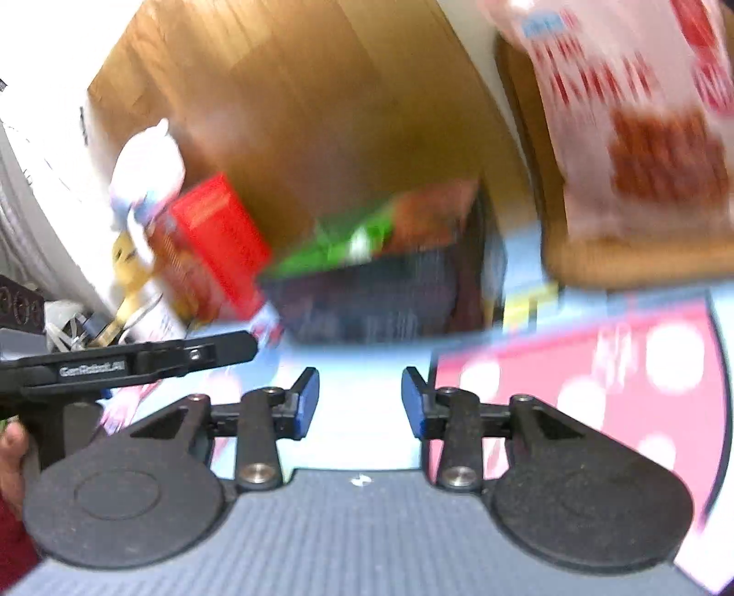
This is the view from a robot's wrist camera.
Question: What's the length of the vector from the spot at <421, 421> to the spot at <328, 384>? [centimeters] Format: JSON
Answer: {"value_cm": 19.7}

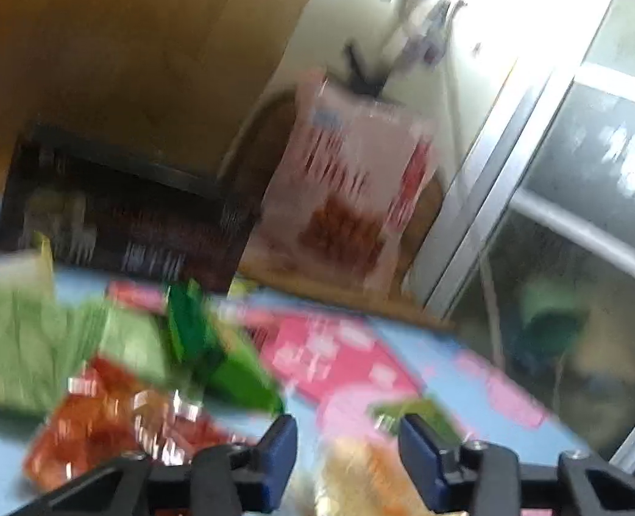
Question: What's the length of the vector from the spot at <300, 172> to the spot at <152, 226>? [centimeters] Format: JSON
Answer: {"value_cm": 22.5}

